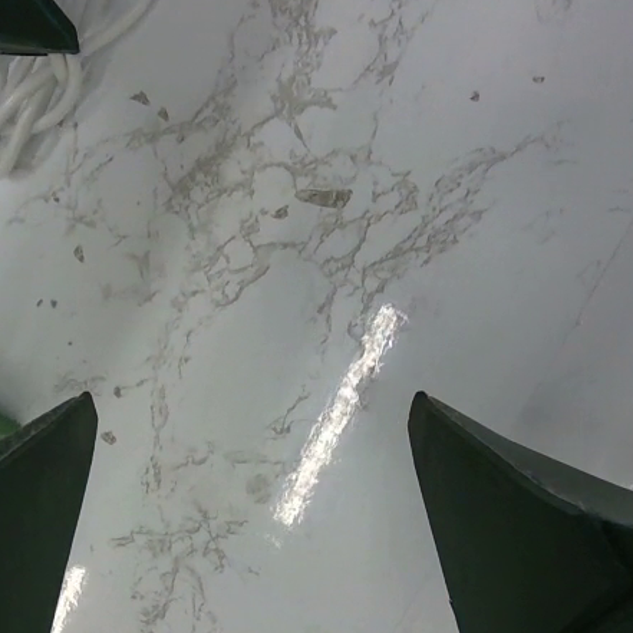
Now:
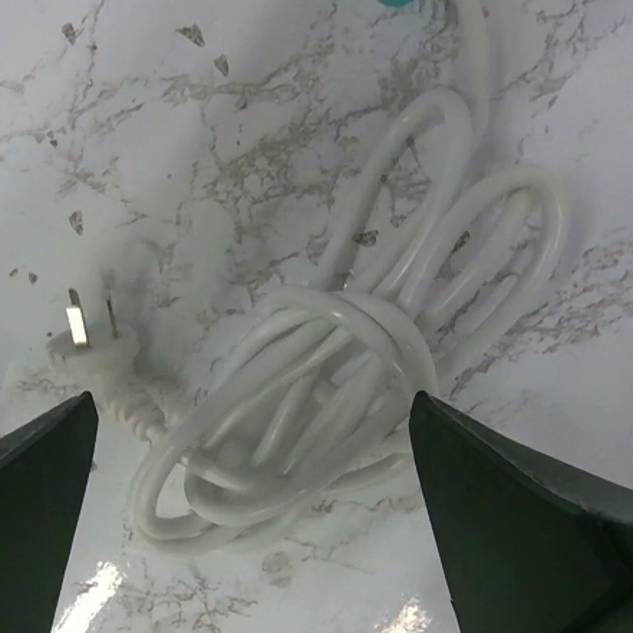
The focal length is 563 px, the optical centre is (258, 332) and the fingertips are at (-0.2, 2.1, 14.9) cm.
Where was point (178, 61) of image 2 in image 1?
[133, 119]
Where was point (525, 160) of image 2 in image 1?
[381, 126]
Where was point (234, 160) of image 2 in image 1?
[181, 179]
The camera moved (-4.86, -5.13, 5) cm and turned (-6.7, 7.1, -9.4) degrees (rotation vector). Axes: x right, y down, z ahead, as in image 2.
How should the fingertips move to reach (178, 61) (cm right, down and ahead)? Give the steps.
In image 1: (133, 119)
Lens distortion: small
Without the rotation = (133, 119) rotated by (6.7, -7.1, 9.4) degrees = (94, 6)
Disparity in x = 94 - 178 = -84 px
Pixels from centre = 94 - 258 = -164 px
Depth = (focal length * move right - pixels from centre * move ahead) / disparity = (563 * (-4.86) - (-164) * 5) / (-84) = (-2736.18 - (-820)) / (-84) = -1916.18 / (-84) = 22.8 cm
Right of the camera ~ -3.3 cm
Down from the camera ~ -11.2 cm
From the fingertips = (right, down, depth) - fingertips = (-3.3, -11.2, 22.8) - (-0.2, 2.1, 14.9) = (-3.1, -13.3, 7.9) cm
Would the fingertips close on that exact spot? no
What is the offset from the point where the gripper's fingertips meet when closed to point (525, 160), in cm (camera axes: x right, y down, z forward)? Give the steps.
In image 1: (381, 126)
Lens distortion: small
Without the rotation = (381, 126) rotated by (6.7, -7.1, 9.4) degrees = (352, 72)
Disparity in x = 352 - 525 = -173 px
Pixels from centre = 352 - 258 = 94 px
Depth = (focal length * move right - pixels from centre * move ahead) / disparity = (563 * (-4.86) - 94 * 5) / (-173) = (-2736.18 - 470) / (-173) = -3206.18 / (-173) = 18.5 cm
Right of the camera = (x - centre x) * depth / focal length = (525 - 258) * 18.5 / 563 = 8.8 cm
Down from the camera = (y - centre y) * depth / focal length = (160 - 332) * 18.5 / 563 = -5.7 cm
From the fingertips = (right, down, depth) - fingertips = (8.8, -5.7, 18.5) - (-0.2, 2.1, 14.9) = (9.0, -7.8, 3.6) cm
Would the fingertips close on that exact spot? no
